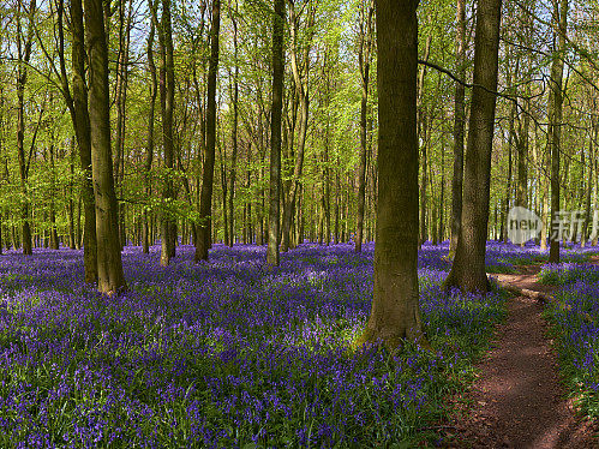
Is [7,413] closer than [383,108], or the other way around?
[7,413]

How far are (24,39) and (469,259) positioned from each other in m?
18.9

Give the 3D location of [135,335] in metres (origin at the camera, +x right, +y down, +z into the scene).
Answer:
(-2.10, 1.42, 5.34)

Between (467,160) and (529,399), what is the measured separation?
5570 millimetres

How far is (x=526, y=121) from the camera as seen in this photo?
22.0 meters

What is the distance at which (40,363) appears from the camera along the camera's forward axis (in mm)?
4278

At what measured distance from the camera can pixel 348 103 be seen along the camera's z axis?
2117cm

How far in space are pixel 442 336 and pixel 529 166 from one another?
118 feet

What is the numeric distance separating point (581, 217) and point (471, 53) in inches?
1273

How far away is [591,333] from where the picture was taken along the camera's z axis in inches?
229

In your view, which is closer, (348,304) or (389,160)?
(389,160)

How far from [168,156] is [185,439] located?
37.6ft

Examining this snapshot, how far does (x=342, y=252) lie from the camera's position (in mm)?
19535

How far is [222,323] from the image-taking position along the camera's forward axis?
5.96m

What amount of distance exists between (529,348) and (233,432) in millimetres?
4882

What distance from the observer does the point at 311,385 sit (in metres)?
4.19

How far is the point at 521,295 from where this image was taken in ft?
31.8

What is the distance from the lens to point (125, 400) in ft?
11.3

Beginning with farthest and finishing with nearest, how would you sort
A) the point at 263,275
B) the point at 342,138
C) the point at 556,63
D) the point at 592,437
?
the point at 342,138 → the point at 556,63 → the point at 263,275 → the point at 592,437

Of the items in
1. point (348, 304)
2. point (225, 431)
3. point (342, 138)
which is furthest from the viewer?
point (342, 138)

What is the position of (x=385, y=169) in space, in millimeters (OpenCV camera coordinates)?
(1017, -646, 4974)

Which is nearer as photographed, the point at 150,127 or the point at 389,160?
the point at 389,160

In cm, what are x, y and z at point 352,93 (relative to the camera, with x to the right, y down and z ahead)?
(266, -666, 2131)
